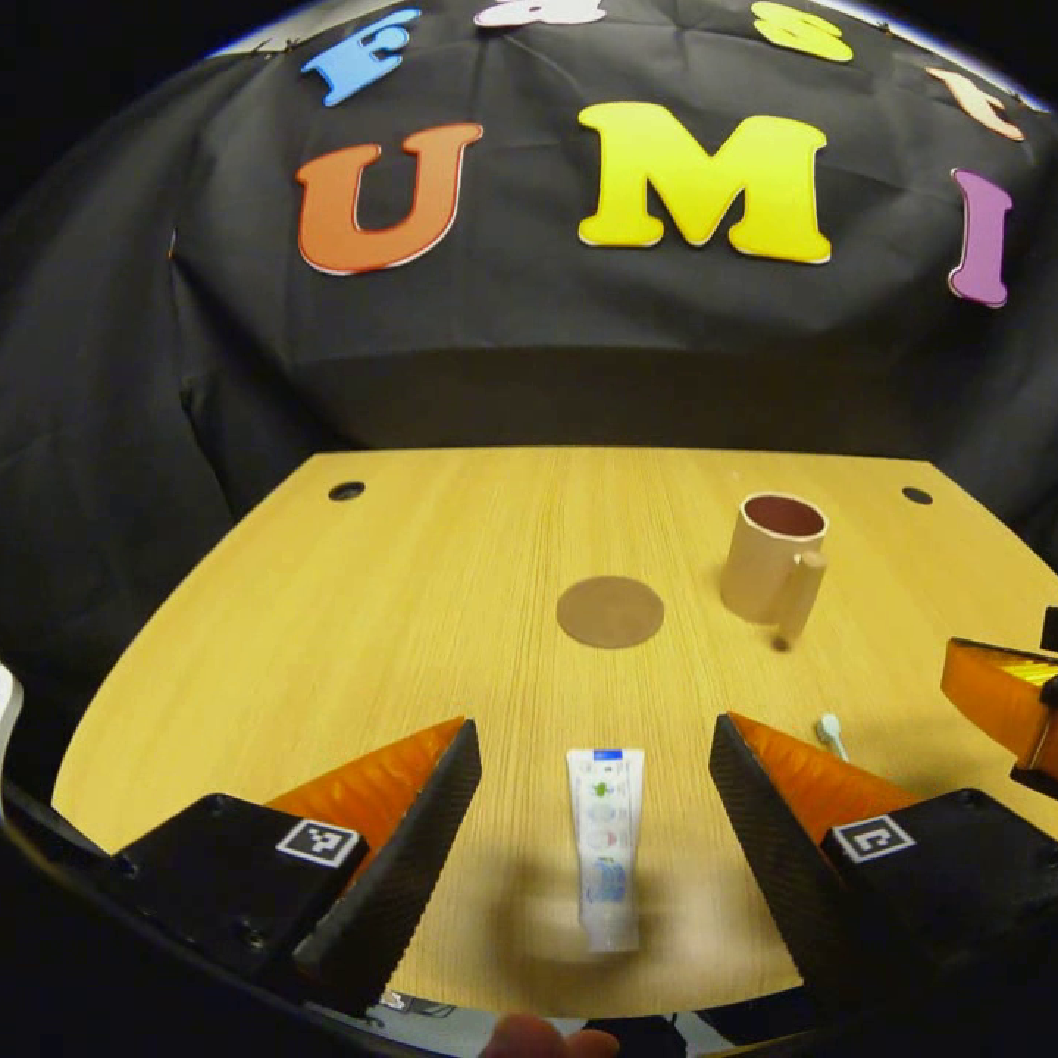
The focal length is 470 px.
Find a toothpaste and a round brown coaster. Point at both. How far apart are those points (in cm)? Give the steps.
Toothpaste: pixel (604, 847), depth: about 20.5 cm
Round brown coaster: pixel (610, 612), depth: about 38.3 cm
Gap in the image plane: about 12.3 cm
Depth gap = 38.3 - 20.5 = 17.8 cm
Total distance = sqrt(gap in the image plane^2 + depth gap^2) = sqrt(12.3^2 + 17.8^2) = 21.6 cm
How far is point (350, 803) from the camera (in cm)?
8.6
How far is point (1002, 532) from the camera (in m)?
0.507
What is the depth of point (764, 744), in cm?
12.2
